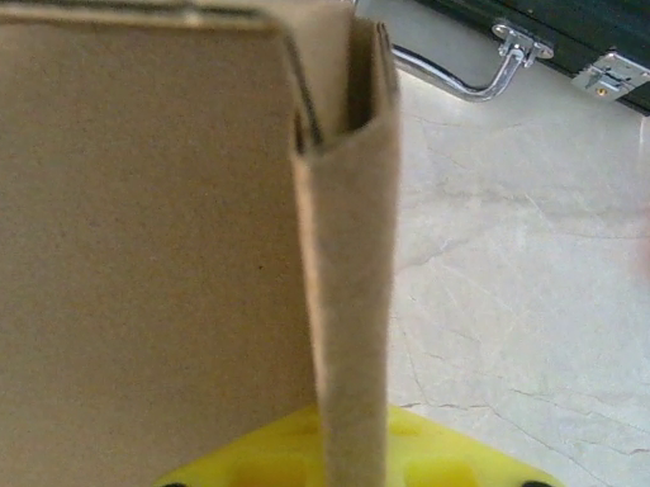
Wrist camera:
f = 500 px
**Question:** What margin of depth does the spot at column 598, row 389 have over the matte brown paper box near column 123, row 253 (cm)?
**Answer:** 18.7 centimeters

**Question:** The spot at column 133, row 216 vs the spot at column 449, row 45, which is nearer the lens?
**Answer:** the spot at column 133, row 216

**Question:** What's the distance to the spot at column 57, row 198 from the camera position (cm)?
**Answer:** 9.2 centimeters

